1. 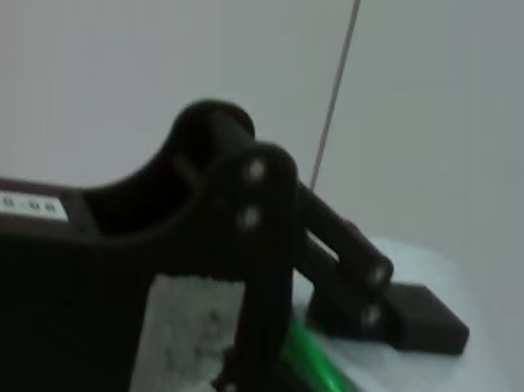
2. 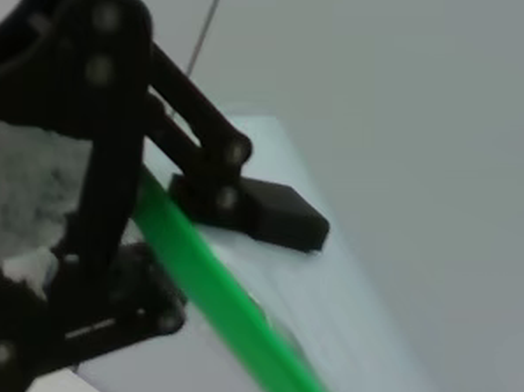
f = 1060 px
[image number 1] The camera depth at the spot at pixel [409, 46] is 57 centimetres.
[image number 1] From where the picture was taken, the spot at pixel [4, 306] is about 15 centimetres away.
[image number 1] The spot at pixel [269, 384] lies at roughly 17 centimetres from the camera.
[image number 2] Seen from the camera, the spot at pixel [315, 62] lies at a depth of 46 centimetres.
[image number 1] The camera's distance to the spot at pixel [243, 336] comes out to 17 centimetres.
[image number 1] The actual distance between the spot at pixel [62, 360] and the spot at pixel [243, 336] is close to 3 centimetres.
